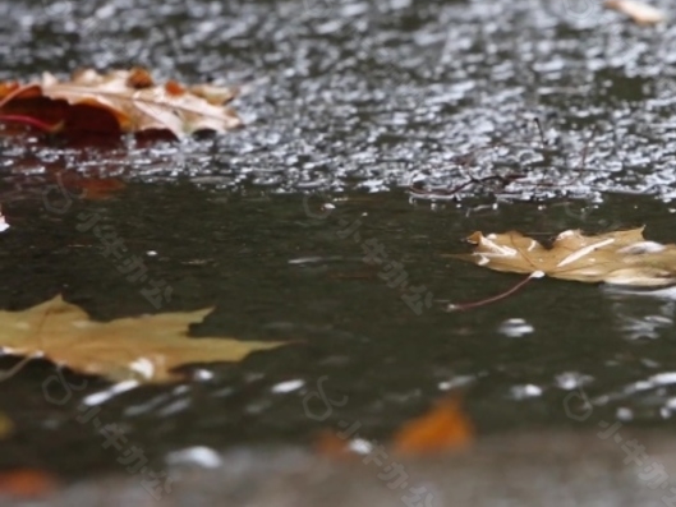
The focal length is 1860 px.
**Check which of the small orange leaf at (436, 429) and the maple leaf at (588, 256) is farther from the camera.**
maple leaf

